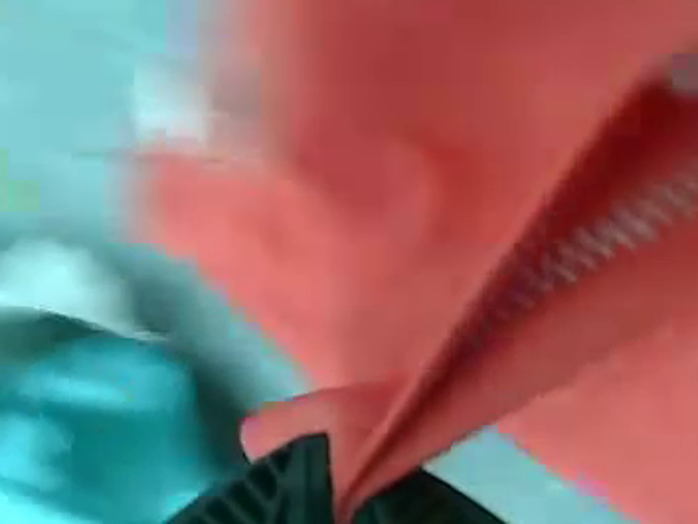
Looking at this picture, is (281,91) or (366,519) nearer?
(366,519)

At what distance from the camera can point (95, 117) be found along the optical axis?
249mm

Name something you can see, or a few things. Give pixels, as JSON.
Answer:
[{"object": "red shirt", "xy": [608, 228]}]

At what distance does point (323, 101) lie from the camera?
0.699 ft

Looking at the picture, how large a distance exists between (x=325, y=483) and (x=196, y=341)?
14.8cm

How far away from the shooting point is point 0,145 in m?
0.258

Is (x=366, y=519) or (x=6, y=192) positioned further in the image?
(x=6, y=192)

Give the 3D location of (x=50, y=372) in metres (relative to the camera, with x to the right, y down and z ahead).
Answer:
(-0.074, 0.028, 0.224)

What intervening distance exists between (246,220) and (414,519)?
0.124 m

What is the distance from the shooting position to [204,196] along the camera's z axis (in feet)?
0.747

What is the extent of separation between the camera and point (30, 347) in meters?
0.231

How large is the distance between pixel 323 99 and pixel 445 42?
1.24 inches

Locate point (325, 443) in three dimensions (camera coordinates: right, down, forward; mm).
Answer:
(-3, 26, 128)

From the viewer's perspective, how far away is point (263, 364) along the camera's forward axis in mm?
255

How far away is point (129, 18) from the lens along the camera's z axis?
0.241m

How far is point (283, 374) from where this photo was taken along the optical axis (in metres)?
0.252

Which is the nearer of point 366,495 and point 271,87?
point 366,495

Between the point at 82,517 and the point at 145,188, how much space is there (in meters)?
0.088
